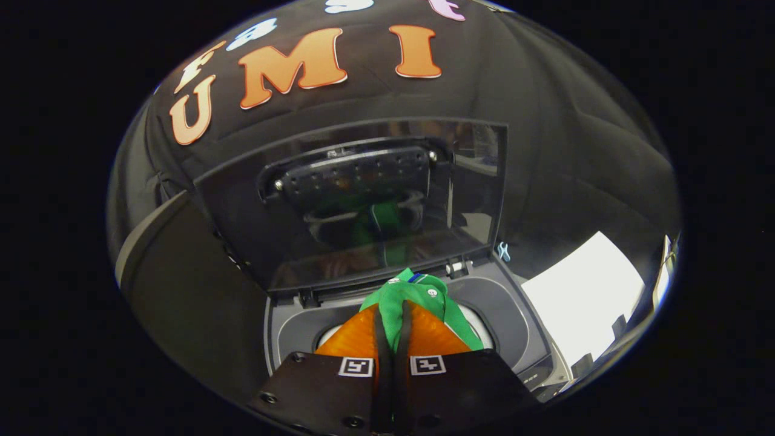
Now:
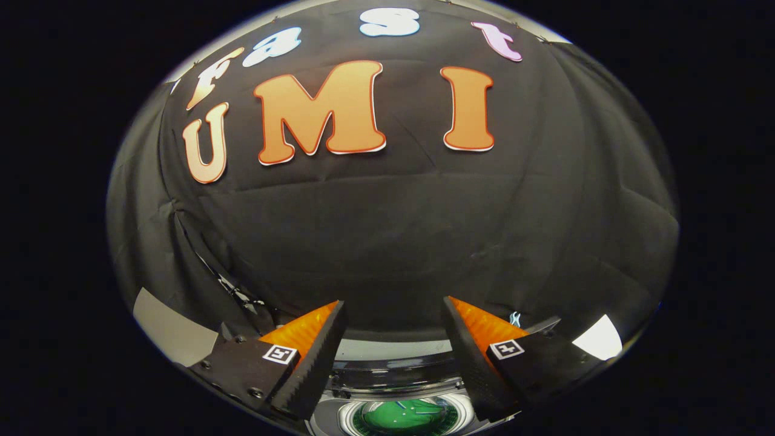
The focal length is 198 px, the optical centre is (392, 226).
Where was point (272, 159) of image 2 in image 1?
[251, 103]
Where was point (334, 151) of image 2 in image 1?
[305, 87]
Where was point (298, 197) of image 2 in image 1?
[274, 129]
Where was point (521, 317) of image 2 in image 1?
[509, 248]
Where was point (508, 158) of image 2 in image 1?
[457, 83]
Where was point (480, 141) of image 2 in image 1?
[428, 70]
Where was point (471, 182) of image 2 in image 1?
[425, 101]
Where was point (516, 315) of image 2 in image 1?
[503, 245]
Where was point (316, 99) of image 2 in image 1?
[289, 56]
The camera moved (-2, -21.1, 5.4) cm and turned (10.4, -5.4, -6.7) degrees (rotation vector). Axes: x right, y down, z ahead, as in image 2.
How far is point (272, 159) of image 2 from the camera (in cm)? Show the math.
In image 1: (251, 103)
Lens distortion: too large to triangulate
Estimated depth ≈ 46.9 cm
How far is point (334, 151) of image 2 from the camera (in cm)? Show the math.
In image 1: (305, 87)
Lens distortion: too large to triangulate
Estimated depth ≈ 47.6 cm
